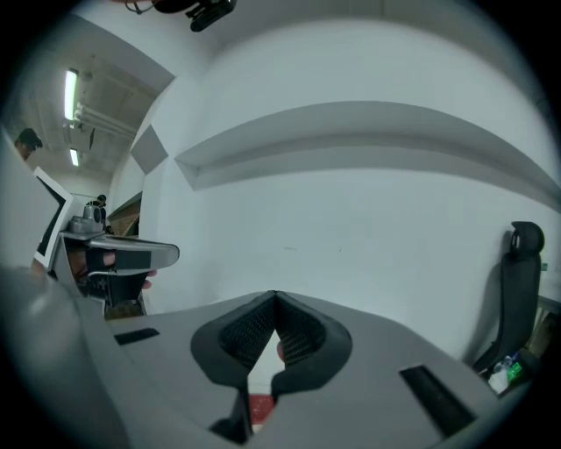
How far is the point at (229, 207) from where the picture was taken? Depth: 575mm.
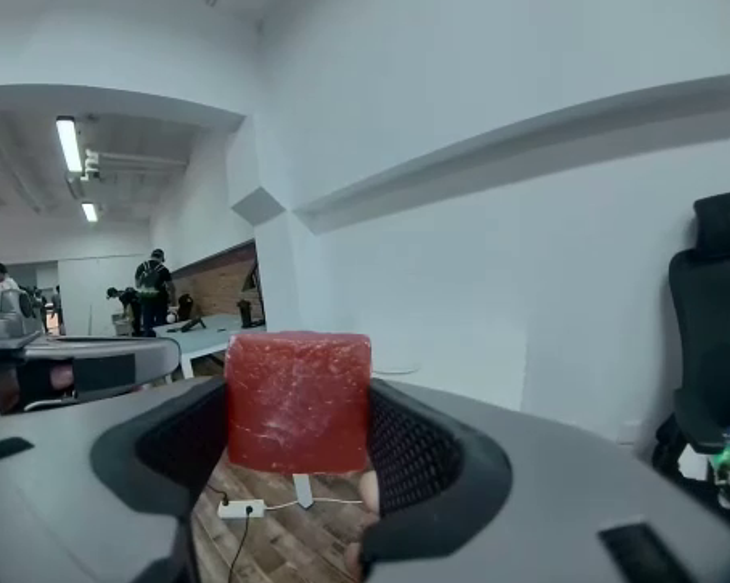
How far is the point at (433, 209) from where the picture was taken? Depth: 1006mm.
